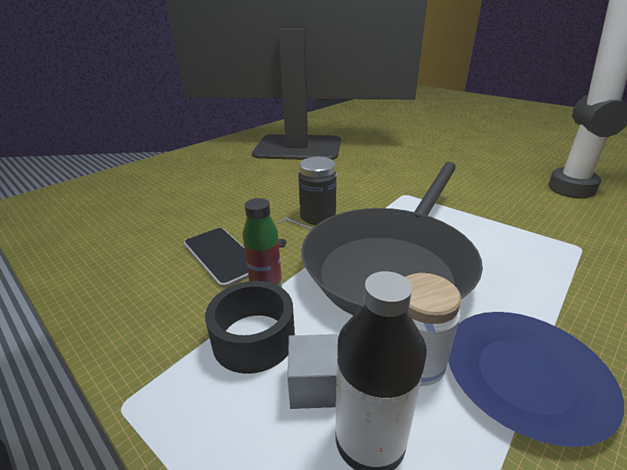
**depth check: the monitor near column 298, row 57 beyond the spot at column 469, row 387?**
yes

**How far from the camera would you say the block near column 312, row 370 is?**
about 0.341 m

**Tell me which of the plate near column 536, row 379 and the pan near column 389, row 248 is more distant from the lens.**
the pan

